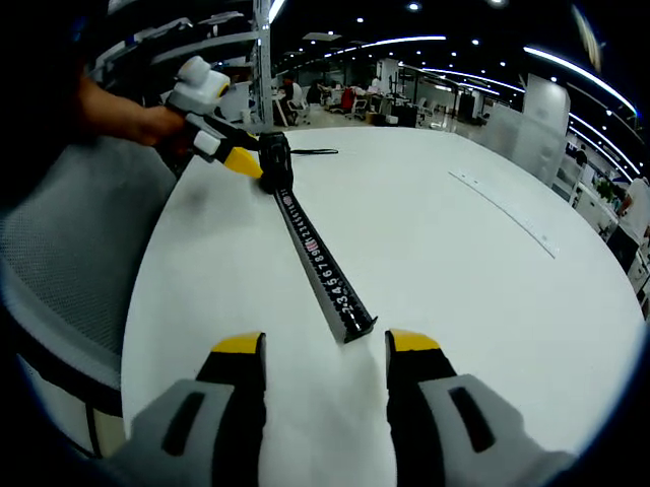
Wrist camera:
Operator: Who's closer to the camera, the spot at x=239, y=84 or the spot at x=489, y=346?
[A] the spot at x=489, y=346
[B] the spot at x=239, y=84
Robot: [A] the spot at x=489, y=346
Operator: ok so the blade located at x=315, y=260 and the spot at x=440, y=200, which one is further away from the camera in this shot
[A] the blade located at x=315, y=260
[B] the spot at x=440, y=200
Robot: [B] the spot at x=440, y=200
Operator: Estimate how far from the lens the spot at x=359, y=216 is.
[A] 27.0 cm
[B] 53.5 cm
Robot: [A] 27.0 cm
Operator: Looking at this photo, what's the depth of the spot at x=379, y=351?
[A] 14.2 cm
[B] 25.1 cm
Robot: [A] 14.2 cm
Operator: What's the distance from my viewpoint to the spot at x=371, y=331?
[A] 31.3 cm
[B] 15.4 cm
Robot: [B] 15.4 cm
